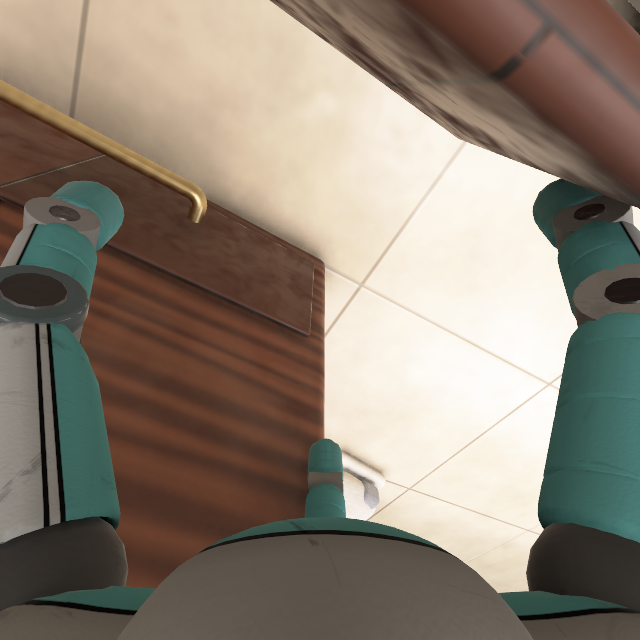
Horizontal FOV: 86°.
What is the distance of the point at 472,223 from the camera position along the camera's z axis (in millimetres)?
499

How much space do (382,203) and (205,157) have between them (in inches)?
9.82

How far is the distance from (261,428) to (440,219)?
0.41m

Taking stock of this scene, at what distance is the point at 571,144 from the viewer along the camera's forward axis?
73 millimetres

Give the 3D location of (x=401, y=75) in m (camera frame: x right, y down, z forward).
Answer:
(0.030, -0.091, 0.126)

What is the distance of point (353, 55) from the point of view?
0.519 feet

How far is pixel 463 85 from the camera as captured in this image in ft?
0.27

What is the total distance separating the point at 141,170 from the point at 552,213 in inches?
13.71

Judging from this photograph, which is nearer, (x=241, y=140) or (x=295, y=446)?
(x=295, y=446)

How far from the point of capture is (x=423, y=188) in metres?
0.47

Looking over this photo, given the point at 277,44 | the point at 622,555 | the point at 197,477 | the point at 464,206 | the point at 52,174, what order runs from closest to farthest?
1. the point at 622,555
2. the point at 197,477
3. the point at 52,174
4. the point at 277,44
5. the point at 464,206

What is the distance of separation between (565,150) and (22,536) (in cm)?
12.8

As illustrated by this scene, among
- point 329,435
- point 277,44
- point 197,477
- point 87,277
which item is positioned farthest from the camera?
point 329,435

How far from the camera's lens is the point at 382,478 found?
840mm

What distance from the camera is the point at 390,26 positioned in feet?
0.25

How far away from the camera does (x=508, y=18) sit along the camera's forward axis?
0.185 ft

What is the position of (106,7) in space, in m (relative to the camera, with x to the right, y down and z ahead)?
(-0.233, -0.341, 0.370)

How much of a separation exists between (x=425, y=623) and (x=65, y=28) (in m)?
0.58

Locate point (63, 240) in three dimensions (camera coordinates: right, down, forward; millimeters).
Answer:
(-74, -23, 98)

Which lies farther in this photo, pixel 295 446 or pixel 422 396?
pixel 422 396

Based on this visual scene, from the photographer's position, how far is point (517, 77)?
0.06 m

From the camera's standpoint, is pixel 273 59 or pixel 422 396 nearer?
pixel 273 59

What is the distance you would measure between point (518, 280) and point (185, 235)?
1.650 feet
